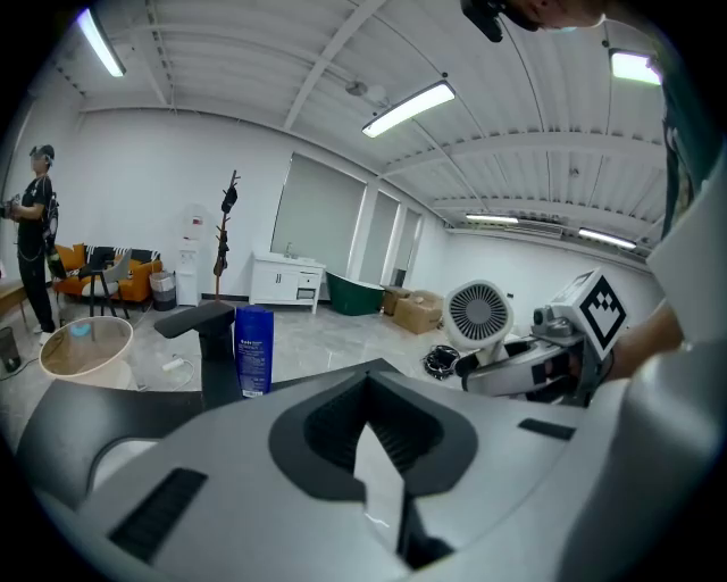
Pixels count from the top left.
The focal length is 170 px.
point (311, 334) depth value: 191.5 cm.
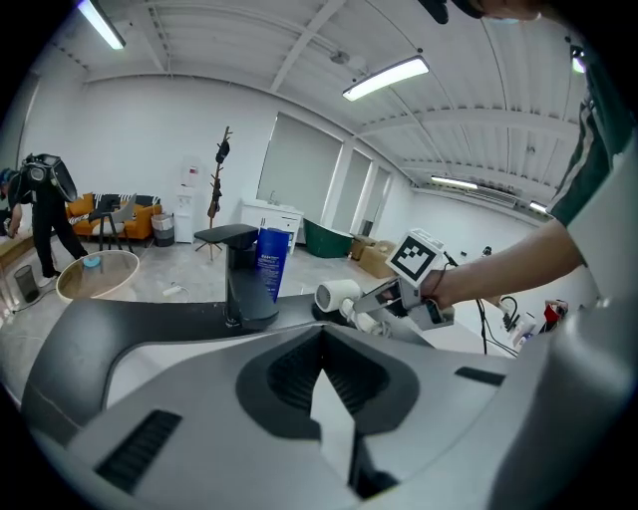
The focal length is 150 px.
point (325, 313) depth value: 35.7 cm.
